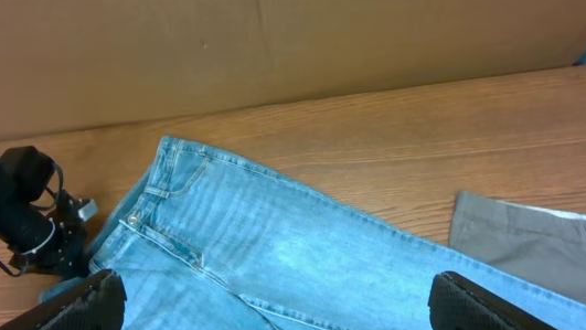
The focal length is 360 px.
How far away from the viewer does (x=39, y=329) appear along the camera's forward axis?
2.41 inches

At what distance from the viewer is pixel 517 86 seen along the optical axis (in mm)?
697

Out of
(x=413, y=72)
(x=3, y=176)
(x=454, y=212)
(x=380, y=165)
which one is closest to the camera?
(x=3, y=176)

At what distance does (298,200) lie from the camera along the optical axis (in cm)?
63.9

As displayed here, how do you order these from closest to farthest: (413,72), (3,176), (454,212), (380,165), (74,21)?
(3,176) → (74,21) → (454,212) → (380,165) → (413,72)

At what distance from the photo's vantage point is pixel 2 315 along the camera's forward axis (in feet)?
1.961

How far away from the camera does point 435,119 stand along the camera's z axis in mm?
685

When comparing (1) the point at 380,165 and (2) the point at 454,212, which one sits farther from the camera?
(1) the point at 380,165

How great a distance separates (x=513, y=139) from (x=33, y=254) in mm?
790

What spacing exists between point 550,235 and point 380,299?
0.886 feet

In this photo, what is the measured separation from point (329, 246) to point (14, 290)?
1.858ft

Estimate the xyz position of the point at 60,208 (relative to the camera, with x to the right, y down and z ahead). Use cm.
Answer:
(-37.8, 7.0, 56.1)

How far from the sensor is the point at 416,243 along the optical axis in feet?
1.886

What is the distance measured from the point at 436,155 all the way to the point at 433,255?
0.602 ft

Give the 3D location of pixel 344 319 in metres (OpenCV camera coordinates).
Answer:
(0.076, 0.228, 0.534)

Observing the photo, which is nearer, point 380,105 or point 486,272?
point 486,272

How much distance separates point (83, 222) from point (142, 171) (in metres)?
0.168

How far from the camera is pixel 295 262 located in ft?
1.919

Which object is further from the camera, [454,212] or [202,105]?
[202,105]

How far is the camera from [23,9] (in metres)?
0.487

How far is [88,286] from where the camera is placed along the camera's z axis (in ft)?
0.257

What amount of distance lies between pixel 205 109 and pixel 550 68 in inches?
27.12

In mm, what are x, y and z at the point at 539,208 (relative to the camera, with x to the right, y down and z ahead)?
(384, 67, 575)
